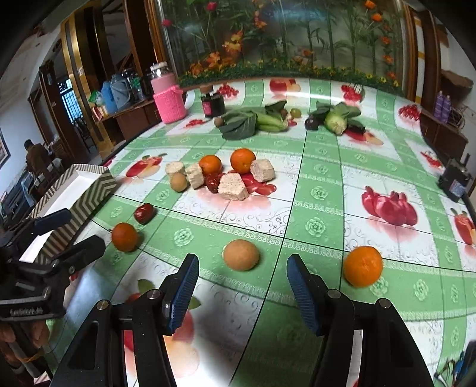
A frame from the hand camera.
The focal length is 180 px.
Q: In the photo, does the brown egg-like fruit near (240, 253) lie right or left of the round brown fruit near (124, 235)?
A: Right
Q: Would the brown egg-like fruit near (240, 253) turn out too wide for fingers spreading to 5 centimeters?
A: No
